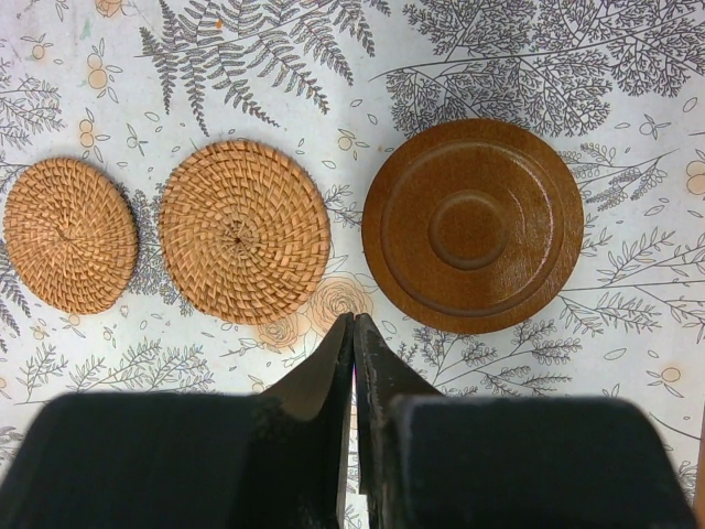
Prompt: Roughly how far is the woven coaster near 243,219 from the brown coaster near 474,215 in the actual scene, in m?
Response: 0.127 meters

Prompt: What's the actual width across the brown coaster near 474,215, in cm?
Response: 10.8 centimeters

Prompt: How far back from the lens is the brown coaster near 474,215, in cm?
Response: 21.8 centimeters

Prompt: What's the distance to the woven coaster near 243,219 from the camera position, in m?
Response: 0.246 meters

